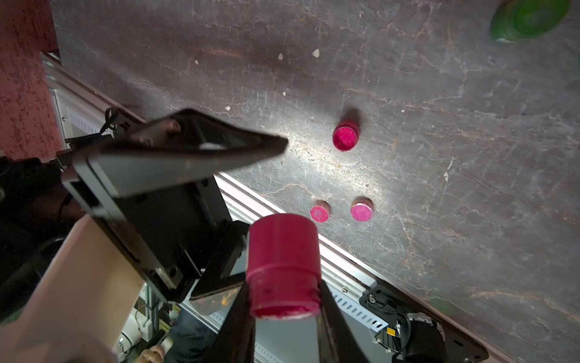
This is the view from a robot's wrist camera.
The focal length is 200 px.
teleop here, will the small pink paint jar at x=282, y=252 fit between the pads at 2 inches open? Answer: Yes.
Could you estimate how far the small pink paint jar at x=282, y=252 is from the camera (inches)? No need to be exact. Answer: 3 inches.
